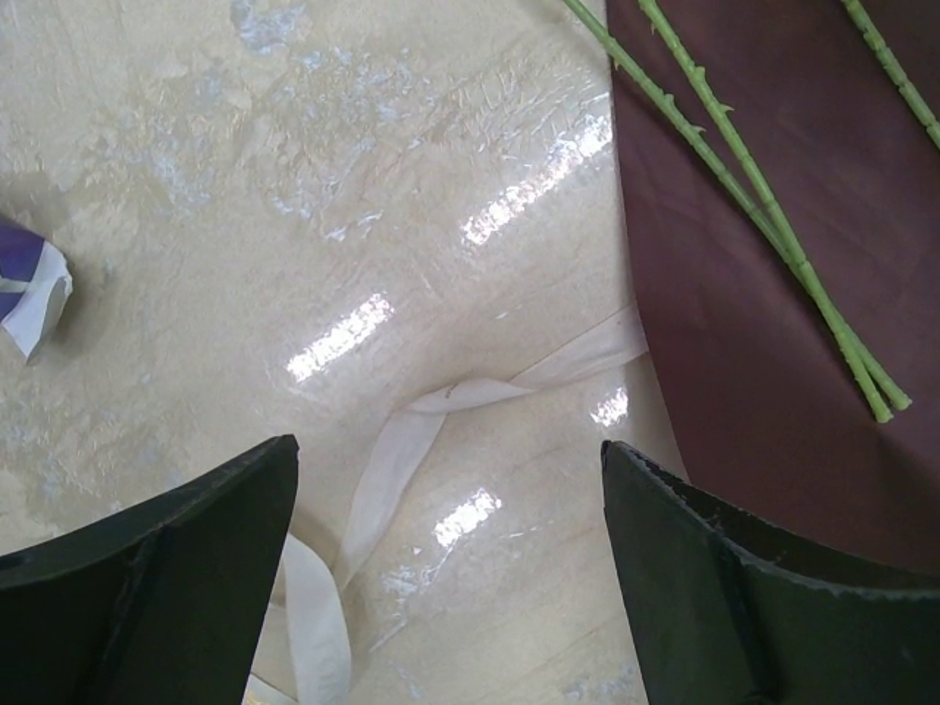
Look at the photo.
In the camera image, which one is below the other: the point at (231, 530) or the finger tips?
the point at (231, 530)
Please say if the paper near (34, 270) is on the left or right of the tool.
left
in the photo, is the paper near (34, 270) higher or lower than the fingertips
higher
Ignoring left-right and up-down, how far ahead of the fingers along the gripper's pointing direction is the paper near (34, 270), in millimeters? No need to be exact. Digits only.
121
